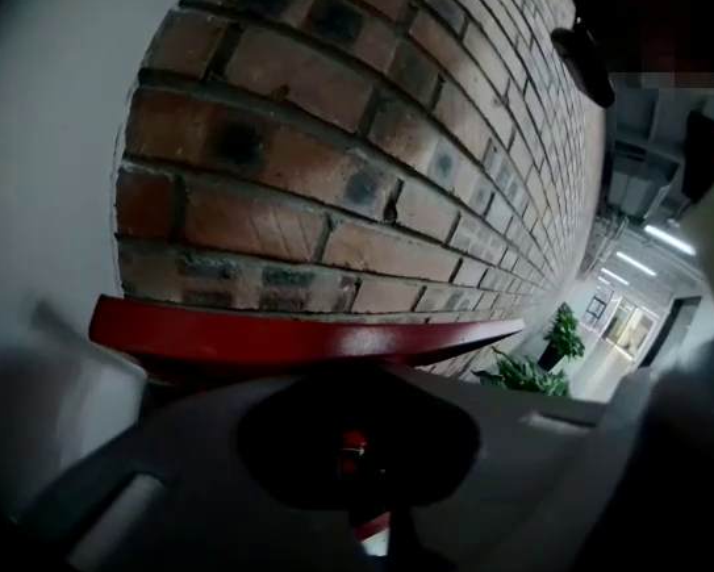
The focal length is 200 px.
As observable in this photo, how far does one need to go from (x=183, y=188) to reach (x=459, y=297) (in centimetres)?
44.5

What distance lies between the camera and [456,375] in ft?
2.54

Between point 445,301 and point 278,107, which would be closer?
point 278,107

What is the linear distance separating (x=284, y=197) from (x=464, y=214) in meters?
0.25

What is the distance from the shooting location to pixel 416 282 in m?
0.28

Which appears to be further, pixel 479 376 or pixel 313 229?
pixel 479 376

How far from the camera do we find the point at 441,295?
13.31 inches

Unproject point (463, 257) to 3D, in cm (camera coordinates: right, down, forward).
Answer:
(18.2, -4.7, 31.3)

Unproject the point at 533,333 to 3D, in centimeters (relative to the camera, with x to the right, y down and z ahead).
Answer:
(248.1, 73.1, 227.4)

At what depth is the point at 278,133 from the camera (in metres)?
0.12

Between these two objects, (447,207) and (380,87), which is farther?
(447,207)

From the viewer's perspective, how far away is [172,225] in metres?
0.11

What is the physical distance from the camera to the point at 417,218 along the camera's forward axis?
0.22 metres

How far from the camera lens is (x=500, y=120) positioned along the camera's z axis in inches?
7.60

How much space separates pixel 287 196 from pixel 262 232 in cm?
3.6

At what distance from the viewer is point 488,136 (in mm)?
199

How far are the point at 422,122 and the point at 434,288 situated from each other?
0.24 m
